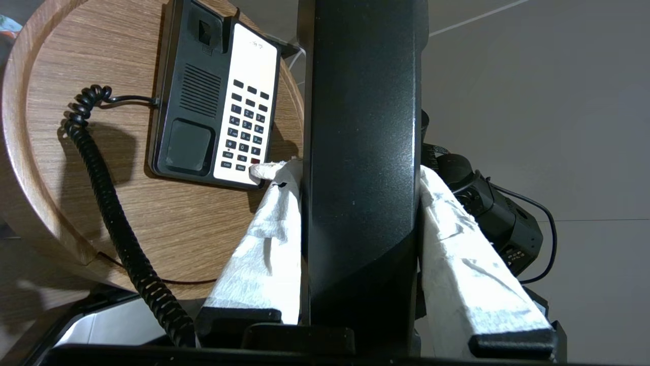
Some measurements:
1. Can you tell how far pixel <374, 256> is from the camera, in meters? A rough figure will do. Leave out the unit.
0.11
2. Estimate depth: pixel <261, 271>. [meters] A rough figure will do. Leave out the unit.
0.09
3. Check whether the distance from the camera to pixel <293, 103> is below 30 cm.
No.
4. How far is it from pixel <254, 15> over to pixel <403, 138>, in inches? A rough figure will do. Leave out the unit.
27
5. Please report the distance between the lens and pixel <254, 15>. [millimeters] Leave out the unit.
674
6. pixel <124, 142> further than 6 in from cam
Yes.
